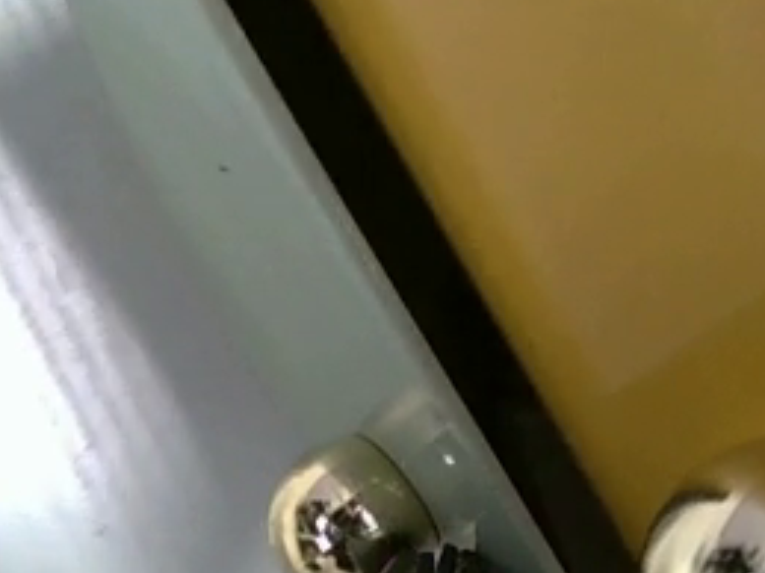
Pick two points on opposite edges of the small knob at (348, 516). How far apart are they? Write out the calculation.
Real span: about 1.9 cm
Edges: (285, 564), (403, 476)
Apparent span = sqrt((403 - 285)^2 + (564 - 476)^2) = 147 px
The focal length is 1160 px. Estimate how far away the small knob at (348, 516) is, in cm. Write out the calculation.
Depth = focal length * real span / apparent span = 1160 * 1.9 / 147 = 15.0 cm
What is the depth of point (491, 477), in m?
0.13
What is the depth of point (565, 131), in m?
0.10
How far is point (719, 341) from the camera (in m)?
0.10
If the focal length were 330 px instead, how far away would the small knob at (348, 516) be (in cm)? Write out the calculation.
Depth = focal length * real span / apparent span = 330 * 1.9 / 147 = 4.3 cm
